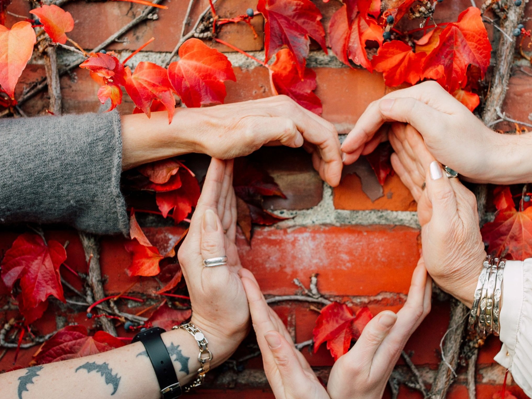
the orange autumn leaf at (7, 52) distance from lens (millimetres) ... 457
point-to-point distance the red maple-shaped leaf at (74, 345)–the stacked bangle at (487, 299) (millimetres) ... 376
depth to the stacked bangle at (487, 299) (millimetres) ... 488
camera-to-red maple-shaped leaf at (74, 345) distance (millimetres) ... 520
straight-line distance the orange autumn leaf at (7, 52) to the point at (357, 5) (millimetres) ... 295
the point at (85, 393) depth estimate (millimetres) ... 466
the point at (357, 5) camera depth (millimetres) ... 487
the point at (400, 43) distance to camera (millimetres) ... 488
